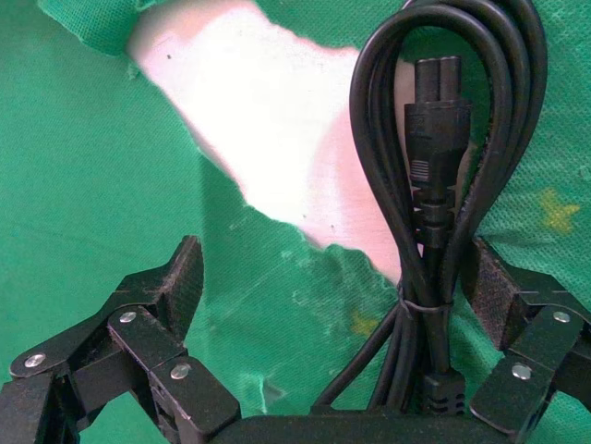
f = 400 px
Tell me the distance from the viewpoint to the surface at (310, 51). Measure in cm. Roughly is fine. Digits only. -> 16
How far away from the viewer does the surface at (239, 141) sit? Measure in cm. Roughly is fine. Digits only. -> 18
Depth of the surface at (70, 249) from the viewer? Measure in cm. Roughly is fine. Digits only. -> 25
So which is further, the surface at (373, 300) or the surface at (428, 155)? -> surface at (373, 300)
What's the distance from my viewpoint to the surface at (577, 69)? Measure in cm. Roughly is fine. Digits only. -> 12
In this picture, how far from the camera is the surface at (206, 141)? Measure in cm. Roughly is fine. Digits only. -> 19
Checking: how far is the surface at (70, 249) from the surface at (428, 155)? Measure in cm. Roughly is fine. Digits only. -> 22
